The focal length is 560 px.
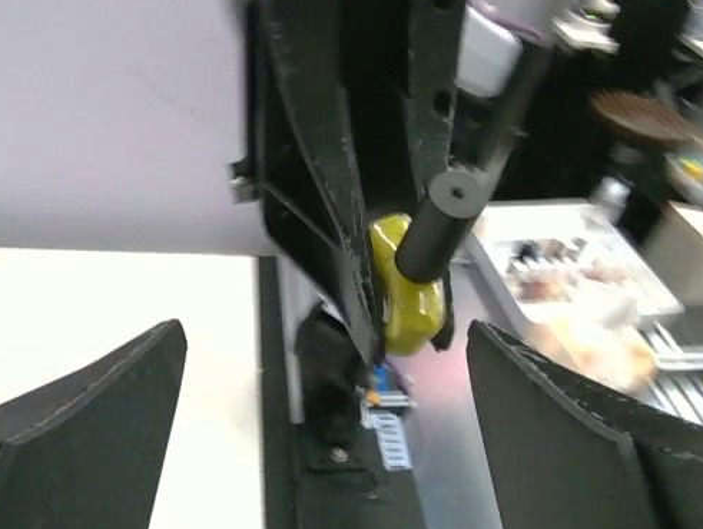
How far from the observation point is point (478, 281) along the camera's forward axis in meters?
0.889

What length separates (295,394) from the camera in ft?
2.228

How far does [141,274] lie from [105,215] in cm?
12.0

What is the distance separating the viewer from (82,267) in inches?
30.25

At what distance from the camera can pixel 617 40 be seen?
1840 mm

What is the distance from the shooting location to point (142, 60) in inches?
26.83

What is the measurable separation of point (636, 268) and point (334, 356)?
556 millimetres

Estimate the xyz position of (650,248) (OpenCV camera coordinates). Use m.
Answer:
(1.231, -0.065, 2.345)

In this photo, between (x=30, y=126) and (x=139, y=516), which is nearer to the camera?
(x=139, y=516)

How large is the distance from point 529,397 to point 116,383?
0.077 meters

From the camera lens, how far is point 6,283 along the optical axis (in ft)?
2.378

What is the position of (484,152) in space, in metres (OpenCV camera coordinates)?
(0.126, -0.106, 0.540)

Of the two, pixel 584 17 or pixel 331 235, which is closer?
pixel 331 235

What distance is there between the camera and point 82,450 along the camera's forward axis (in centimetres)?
8.8

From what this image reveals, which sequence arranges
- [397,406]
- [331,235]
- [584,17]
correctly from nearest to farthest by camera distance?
1. [331,235]
2. [397,406]
3. [584,17]

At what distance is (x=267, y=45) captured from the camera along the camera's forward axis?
17.4cm

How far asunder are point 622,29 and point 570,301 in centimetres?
136.4

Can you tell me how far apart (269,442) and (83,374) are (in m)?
0.555

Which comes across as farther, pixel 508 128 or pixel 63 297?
pixel 63 297

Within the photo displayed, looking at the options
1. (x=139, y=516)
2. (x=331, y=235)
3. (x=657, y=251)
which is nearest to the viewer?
(x=139, y=516)

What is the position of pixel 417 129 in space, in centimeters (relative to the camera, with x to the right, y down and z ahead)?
(2.2, -4.5, 19.0)

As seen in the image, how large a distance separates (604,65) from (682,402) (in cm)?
143.6

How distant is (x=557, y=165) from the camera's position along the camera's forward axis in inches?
82.31
